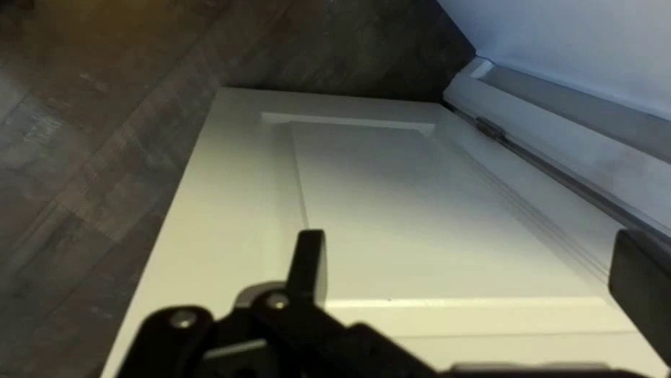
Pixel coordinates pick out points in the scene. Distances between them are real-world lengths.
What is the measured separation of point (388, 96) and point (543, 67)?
1.263ft

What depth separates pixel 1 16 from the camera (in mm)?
1007

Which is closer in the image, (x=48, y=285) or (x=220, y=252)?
(x=220, y=252)

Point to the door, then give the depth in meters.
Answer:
(406, 208), 0.553 meters

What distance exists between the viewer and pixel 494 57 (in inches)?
40.98

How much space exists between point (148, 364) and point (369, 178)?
0.539m

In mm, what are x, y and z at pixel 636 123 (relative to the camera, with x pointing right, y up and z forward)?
(371, 80, 632)

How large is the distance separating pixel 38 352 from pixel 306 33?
3.032 feet

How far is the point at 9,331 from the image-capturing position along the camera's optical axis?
1210 mm

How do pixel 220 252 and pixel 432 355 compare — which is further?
pixel 220 252

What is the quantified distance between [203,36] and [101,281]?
579 millimetres

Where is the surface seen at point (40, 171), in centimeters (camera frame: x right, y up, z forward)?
(-58.7, 3.4, 110.8)

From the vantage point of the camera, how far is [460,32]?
3.669ft

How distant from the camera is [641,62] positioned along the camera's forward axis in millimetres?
549

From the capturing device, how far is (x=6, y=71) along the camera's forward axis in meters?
1.040

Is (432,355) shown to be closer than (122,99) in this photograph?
Yes

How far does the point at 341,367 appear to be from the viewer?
0.285 ft

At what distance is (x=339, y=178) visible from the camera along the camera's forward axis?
0.615 meters
